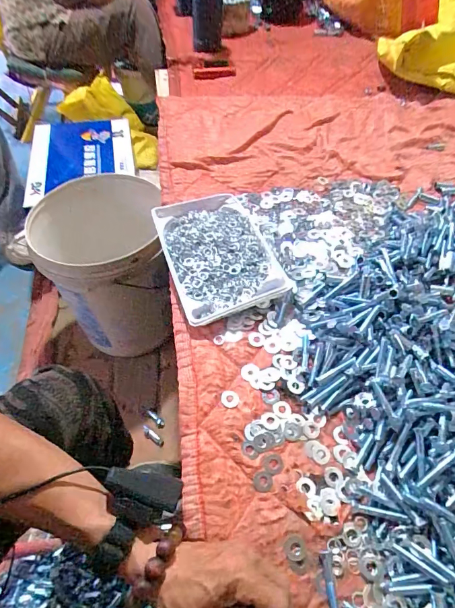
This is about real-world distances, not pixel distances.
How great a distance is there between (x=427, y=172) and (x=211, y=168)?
1.313ft

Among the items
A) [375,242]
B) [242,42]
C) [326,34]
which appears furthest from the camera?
[326,34]

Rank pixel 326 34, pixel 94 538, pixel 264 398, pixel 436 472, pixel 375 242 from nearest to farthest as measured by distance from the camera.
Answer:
pixel 94 538, pixel 436 472, pixel 264 398, pixel 375 242, pixel 326 34

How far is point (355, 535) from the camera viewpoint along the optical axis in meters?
0.403

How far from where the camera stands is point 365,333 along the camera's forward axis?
1.614ft

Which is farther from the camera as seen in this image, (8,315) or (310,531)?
(8,315)

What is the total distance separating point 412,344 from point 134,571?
15.32 inches

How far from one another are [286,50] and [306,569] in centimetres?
94.5

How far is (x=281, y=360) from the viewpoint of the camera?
516mm

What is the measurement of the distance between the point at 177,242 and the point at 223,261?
0.262 ft

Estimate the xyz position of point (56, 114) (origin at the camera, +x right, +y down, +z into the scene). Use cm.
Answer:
(-53.8, -59.3, 123.5)

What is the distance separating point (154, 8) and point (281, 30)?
0.343 meters

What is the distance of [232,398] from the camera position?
486mm

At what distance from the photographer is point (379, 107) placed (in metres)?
0.822

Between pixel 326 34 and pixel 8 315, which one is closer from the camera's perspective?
pixel 326 34

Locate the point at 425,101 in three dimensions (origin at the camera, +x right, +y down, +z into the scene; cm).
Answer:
(41.8, -42.8, 83.1)

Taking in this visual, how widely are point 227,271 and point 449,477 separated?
361mm

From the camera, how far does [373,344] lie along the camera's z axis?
19.13 inches

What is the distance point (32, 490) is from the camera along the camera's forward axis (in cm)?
34.8

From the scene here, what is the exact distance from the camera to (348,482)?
1.408ft

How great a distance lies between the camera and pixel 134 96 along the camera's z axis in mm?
1227

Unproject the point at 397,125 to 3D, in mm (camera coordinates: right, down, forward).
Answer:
(342, -359, 790)

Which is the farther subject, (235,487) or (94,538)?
(235,487)
